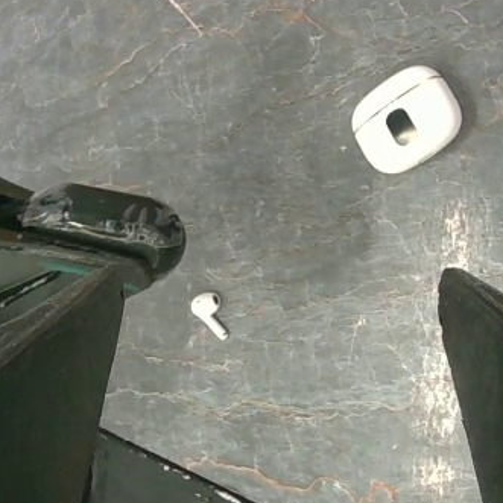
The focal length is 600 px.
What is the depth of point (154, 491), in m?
0.403
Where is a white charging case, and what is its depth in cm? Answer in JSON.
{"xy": [409, 117], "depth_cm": 28.9}
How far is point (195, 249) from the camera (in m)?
0.396
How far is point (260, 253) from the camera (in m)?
0.366
